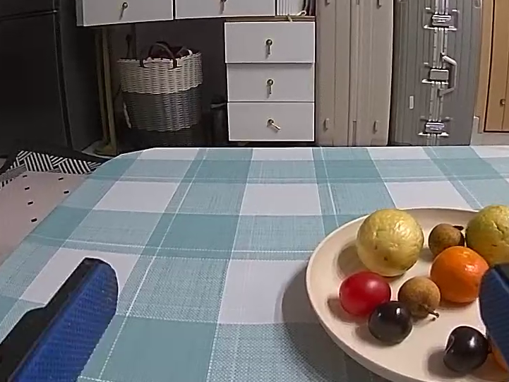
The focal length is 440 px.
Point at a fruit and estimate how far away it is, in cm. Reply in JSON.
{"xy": [388, 241], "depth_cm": 35.2}
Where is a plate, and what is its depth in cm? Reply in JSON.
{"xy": [412, 361], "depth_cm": 27.0}
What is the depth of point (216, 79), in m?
2.283
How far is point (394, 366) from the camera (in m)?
0.266
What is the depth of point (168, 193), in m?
0.543
